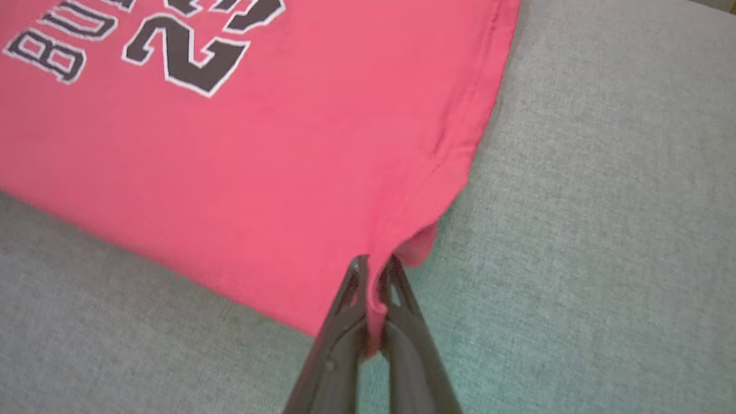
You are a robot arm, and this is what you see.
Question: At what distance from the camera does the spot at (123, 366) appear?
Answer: 0.142m

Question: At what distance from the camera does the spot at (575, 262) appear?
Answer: 0.150m

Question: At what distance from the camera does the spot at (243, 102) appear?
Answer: 0.182m

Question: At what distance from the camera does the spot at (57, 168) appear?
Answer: 0.166m

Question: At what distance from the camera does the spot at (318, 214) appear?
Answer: 0.152m

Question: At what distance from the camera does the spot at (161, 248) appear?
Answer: 0.149m

